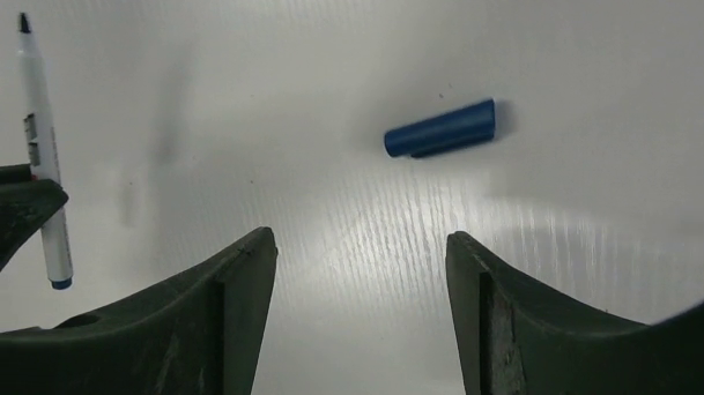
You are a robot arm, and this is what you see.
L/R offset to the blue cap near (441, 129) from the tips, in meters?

Right: 0.025 meters

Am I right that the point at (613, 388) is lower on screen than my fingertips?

Yes

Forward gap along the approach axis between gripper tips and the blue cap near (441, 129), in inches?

1.3 inches

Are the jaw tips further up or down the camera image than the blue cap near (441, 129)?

Down

